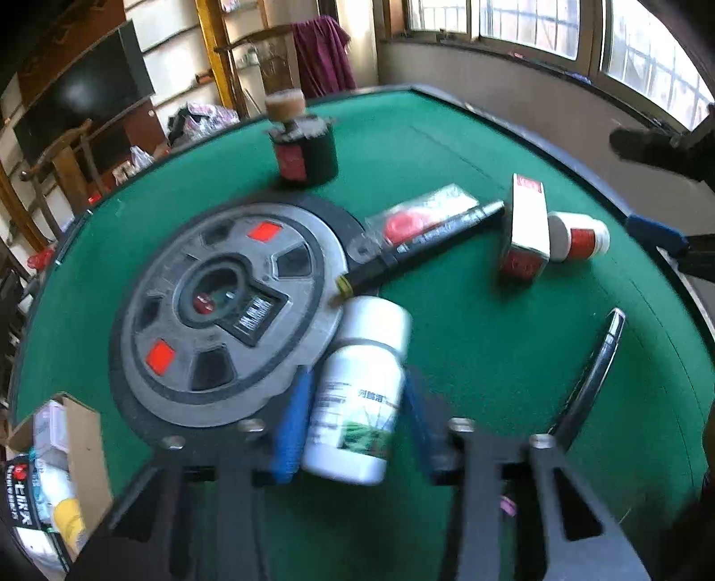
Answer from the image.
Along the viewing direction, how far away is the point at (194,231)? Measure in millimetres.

Estimated at 221 millimetres.

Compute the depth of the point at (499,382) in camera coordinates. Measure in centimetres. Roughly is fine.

12 centimetres.

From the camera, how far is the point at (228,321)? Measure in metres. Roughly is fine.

It's 0.16 metres away.

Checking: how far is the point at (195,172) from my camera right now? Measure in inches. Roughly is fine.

Somewhere near 12 inches.

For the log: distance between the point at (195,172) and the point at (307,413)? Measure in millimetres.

It comes to 372 millimetres.

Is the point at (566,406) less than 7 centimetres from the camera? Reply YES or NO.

NO

